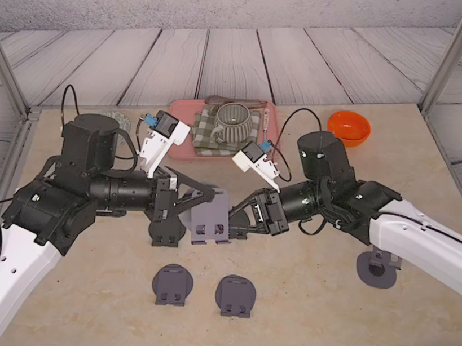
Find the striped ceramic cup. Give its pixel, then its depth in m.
(234, 127), 1.081 m
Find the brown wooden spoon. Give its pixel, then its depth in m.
(216, 100), 1.240 m
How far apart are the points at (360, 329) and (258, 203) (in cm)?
40.0
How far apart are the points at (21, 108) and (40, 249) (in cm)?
89.5
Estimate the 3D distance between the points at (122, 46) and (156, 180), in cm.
65.5
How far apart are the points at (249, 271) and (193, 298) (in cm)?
13.4
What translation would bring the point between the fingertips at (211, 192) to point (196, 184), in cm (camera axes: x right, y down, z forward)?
-2.2, -1.4, -1.8
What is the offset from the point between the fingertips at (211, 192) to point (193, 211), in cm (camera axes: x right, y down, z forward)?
-2.7, 2.8, -0.4
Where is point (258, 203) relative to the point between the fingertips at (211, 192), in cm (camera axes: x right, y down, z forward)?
7.4, 2.1, 2.7
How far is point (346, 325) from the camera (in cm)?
85.0
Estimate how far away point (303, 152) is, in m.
0.644
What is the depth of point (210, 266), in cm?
92.5
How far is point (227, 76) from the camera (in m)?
1.195
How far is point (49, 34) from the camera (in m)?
1.092
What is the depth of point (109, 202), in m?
0.559
